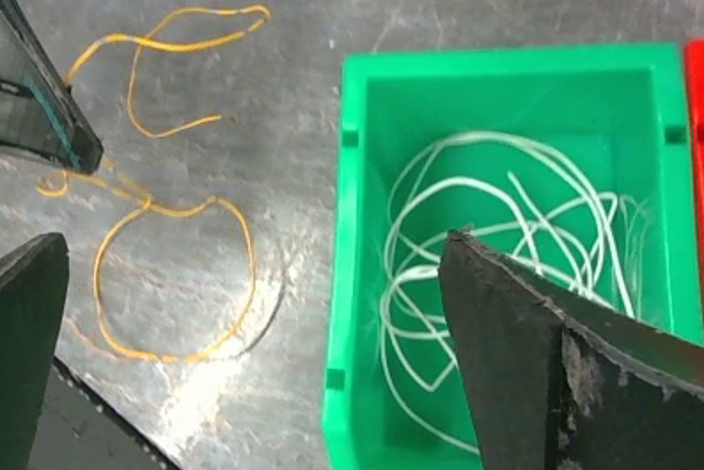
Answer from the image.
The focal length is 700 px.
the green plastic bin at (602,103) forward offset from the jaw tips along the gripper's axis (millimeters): 110
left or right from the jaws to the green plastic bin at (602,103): right
